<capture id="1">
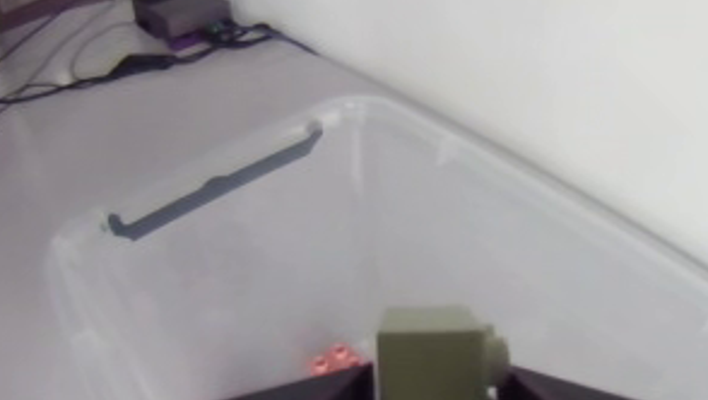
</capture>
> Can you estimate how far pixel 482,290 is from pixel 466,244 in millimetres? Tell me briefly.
Close to 24 millimetres.
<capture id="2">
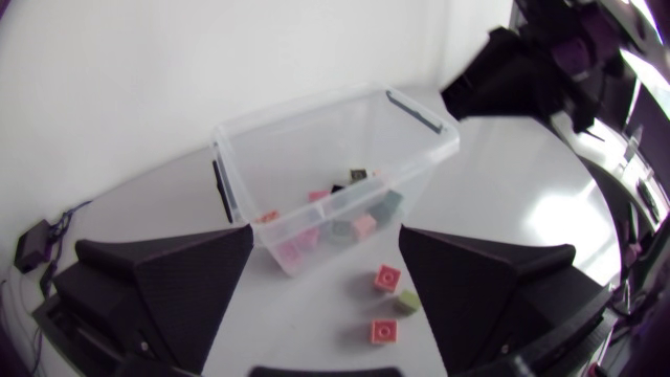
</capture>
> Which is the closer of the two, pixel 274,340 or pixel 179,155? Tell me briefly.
Pixel 274,340, it seems.
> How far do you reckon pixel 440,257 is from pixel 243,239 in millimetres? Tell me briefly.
Around 84 millimetres.
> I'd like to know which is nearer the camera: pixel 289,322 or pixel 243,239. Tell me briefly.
Should be pixel 243,239.
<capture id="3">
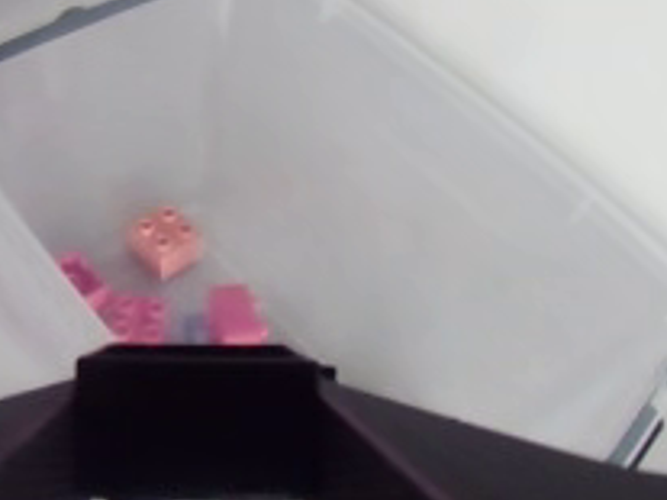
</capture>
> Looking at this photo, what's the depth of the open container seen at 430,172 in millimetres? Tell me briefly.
The open container seen at 430,172 sits about 315 millimetres away.
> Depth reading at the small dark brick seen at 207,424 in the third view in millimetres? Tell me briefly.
It's roughly 96 millimetres from the lens.
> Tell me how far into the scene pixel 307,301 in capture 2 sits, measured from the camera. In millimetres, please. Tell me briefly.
294 millimetres or so.
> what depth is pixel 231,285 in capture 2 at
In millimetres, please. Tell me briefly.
87 millimetres from the camera.
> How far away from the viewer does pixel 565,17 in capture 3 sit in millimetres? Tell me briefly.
I'd estimate 511 millimetres.
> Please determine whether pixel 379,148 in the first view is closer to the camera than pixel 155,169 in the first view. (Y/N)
Y.
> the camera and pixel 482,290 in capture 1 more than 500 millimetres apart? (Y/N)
N.
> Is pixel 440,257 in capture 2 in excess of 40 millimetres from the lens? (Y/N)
Y.
